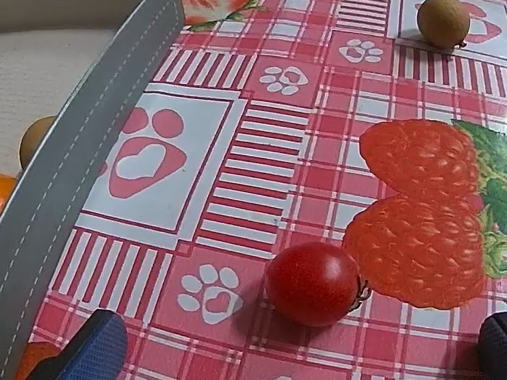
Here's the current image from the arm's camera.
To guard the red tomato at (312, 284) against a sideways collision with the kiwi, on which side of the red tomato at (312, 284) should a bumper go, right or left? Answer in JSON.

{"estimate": "right"}

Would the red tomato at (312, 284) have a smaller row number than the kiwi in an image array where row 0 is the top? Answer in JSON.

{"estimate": "no"}

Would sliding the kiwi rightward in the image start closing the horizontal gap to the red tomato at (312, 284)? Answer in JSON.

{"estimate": "no"}

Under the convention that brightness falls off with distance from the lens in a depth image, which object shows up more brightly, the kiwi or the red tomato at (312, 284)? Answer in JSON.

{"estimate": "the red tomato"}

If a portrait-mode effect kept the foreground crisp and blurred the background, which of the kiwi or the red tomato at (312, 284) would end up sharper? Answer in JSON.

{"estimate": "the red tomato"}

